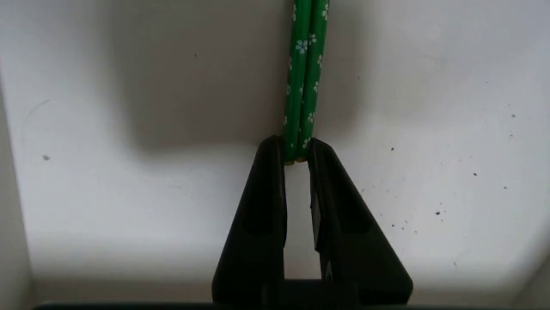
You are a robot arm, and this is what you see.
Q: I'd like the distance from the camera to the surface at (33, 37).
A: Around 10.4 centimeters
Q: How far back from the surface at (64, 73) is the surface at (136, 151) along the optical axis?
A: Around 2.2 centimeters
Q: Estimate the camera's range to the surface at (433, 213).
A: Around 17.9 centimeters
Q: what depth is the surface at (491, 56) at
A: Around 13.6 centimeters
